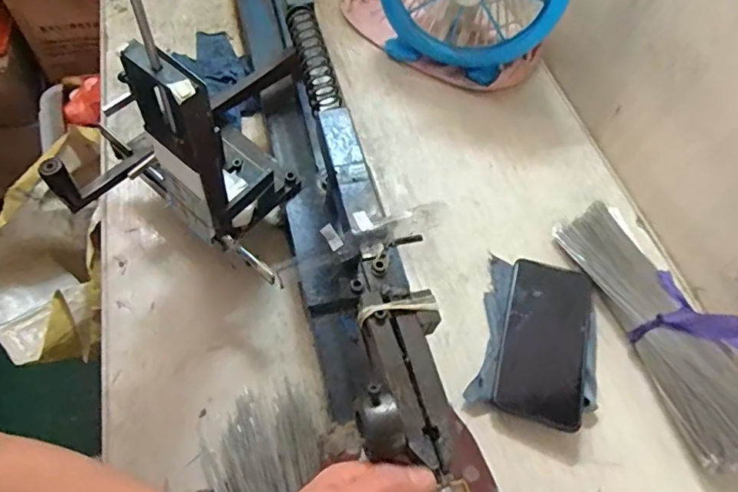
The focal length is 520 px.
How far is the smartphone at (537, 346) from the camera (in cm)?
51.1
